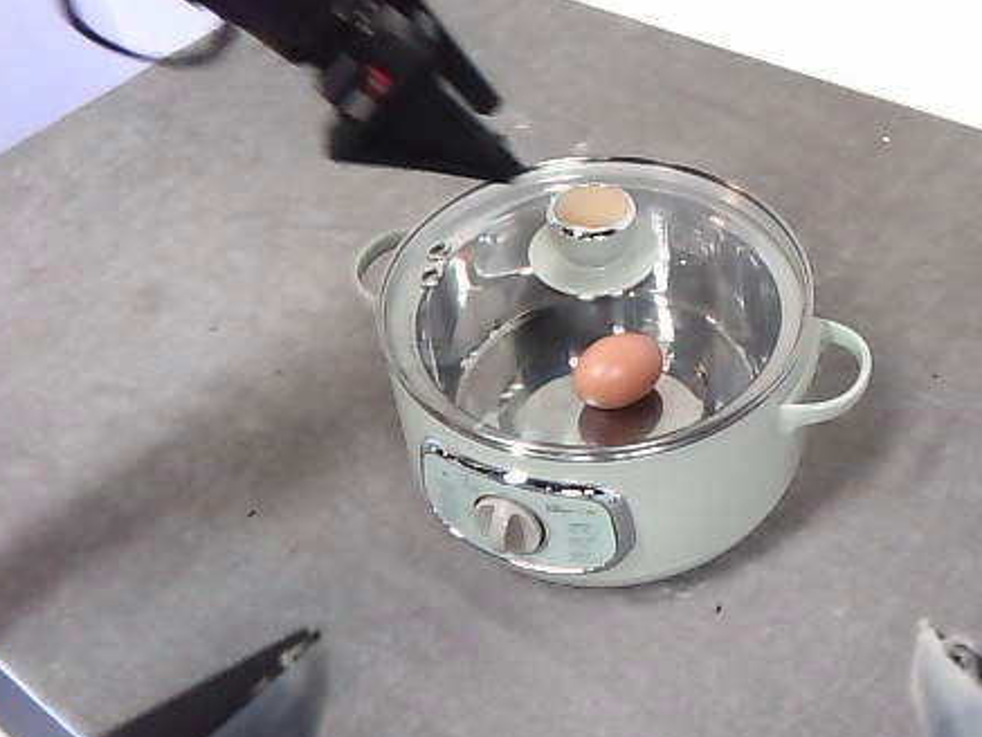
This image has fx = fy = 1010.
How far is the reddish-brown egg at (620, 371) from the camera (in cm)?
60.4
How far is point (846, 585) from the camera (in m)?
0.592
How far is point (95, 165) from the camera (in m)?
0.863
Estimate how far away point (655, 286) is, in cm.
62.7
